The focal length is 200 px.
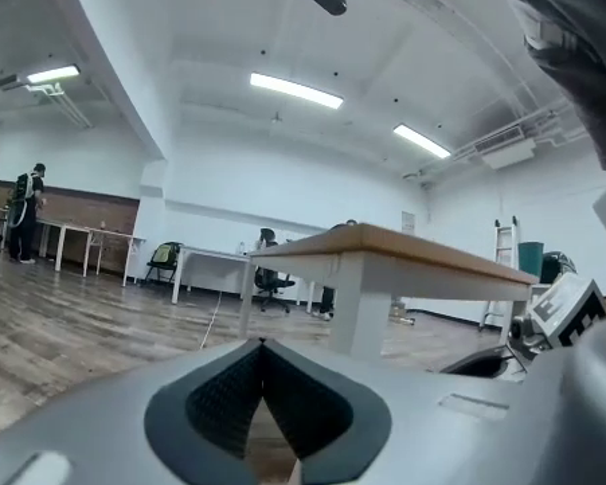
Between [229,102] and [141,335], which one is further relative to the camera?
[229,102]

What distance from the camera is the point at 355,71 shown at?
2.34 metres

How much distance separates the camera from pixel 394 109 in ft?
9.45

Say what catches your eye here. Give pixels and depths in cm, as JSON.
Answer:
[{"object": "table leg", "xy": [370, 312], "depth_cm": 22.2}]

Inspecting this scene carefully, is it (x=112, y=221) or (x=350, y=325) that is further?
(x=112, y=221)

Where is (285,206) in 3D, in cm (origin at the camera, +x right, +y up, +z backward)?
(-28.8, 62.1, -343.3)

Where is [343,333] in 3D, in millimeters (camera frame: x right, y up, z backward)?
(51, -108, -235)

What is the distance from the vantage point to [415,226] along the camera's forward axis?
4435mm

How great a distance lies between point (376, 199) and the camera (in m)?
4.08

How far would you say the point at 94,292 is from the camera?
4.833ft

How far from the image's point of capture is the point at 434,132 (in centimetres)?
321.6

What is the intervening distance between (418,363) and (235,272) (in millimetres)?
2697

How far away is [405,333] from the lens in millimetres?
2494

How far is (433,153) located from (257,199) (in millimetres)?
3614

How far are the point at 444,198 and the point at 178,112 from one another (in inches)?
216.20

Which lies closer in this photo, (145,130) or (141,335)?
(141,335)

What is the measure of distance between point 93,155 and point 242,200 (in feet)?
9.71

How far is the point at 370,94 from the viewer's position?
8.775 feet
